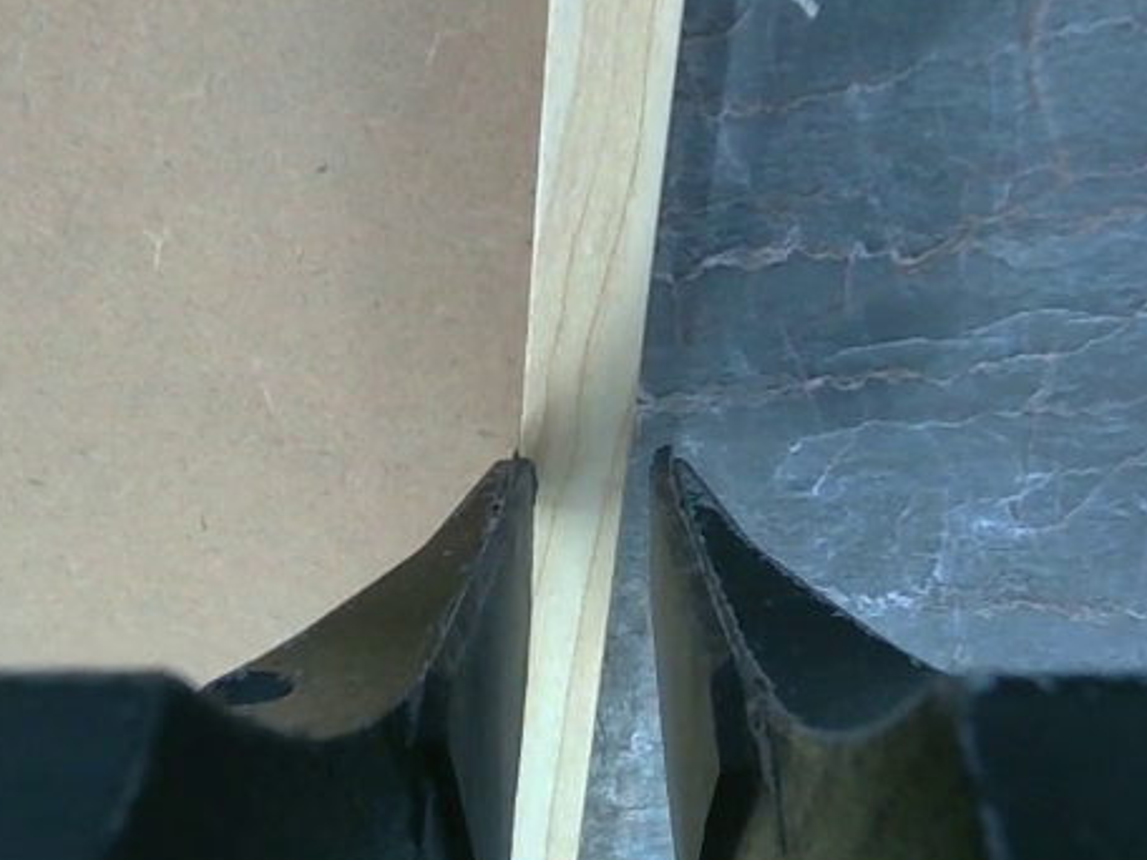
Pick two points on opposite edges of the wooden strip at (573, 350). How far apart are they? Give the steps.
Actual size ≈ 1.5 cm
Endpoints: (526, 346), (638, 356)
Size in the image = √((638 − 526)² + (356 − 346)²) = 112 px
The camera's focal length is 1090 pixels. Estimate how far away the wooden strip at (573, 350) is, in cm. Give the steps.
Distance = focal length × actual size / size in the image = 1090 × 1.5 / 112 = 14.6 cm
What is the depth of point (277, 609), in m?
0.182
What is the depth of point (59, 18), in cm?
13.8
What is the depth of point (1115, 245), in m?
0.145
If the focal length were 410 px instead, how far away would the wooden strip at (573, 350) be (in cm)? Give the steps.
Distance = focal length × actual size / size in the image = 410 × 1.5 / 112 = 5.5 cm
